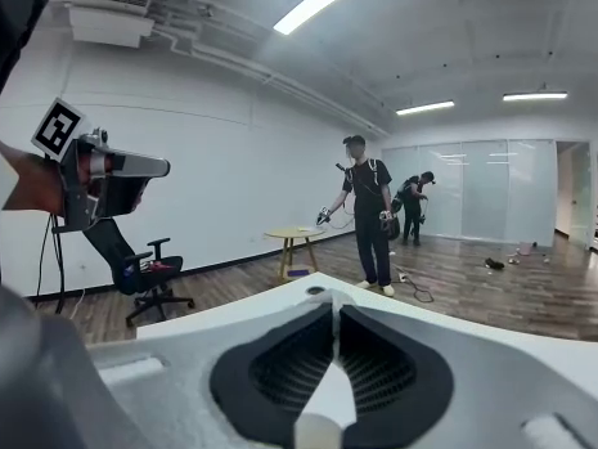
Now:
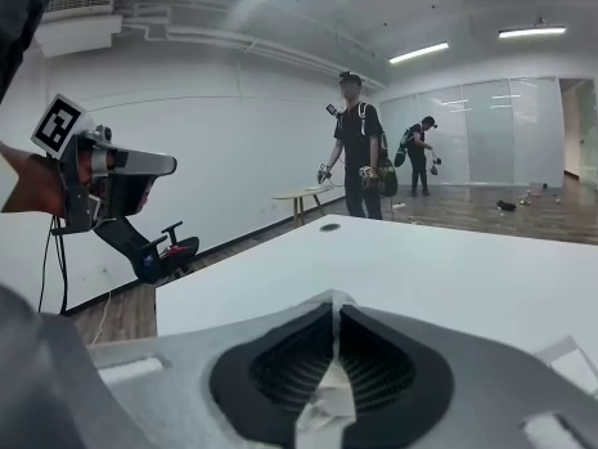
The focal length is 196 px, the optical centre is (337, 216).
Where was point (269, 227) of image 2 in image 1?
[256, 256]
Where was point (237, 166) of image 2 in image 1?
[235, 192]
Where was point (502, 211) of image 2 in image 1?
[490, 269]
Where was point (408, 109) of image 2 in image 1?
[408, 159]
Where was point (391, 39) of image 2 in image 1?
[401, 91]
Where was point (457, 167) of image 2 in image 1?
[449, 220]
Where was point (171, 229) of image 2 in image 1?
[157, 244]
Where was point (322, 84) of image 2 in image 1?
[329, 125]
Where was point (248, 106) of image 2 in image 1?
[257, 135]
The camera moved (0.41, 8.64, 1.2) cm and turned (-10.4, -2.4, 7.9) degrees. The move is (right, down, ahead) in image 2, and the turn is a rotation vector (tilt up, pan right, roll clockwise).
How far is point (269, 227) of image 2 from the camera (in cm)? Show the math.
In image 1: (256, 256)
Lens distortion: small
With the camera's turn undone = (256, 256) rotated by (10.4, 2.4, -7.9) degrees = (271, 229)
Parallax in x = 271 − 269 = 2 px, too small to triangulate
Estimated depth ≈ 291.4 cm
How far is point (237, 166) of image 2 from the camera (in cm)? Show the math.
In image 1: (235, 192)
Lens distortion: too large to triangulate
Estimated depth ≈ 244.4 cm
